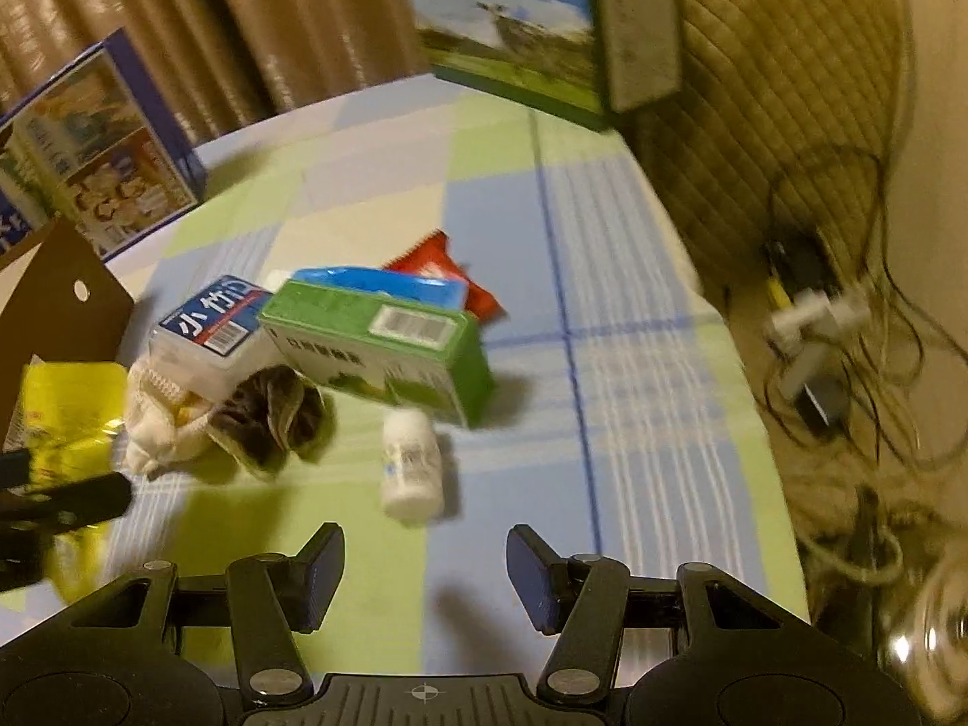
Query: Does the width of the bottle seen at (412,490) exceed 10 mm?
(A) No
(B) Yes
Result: B
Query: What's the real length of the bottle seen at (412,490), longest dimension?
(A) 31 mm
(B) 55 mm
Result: B
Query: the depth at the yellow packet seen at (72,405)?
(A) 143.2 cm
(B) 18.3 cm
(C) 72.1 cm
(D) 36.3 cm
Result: B
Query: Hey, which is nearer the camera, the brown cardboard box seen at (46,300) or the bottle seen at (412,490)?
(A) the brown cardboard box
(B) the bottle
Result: B
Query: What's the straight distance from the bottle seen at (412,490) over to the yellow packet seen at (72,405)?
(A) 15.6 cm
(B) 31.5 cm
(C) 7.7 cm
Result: A
